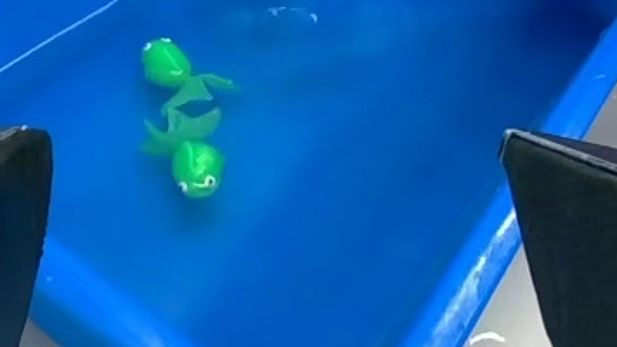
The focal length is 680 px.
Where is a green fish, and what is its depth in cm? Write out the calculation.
Pixel: (165, 61)
Endpoints: (173, 42), (198, 99)
Size in the image = √((198 − 173)² + (99 − 42)²) = 62 px
Physical size ≈ 2.4 cm
Depth = focal length × physical size ÷ size in the image = 680 × 2.4 ÷ 62 = 26.3 cm
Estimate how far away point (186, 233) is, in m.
0.22
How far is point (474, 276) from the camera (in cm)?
14.9
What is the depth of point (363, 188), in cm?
24.2
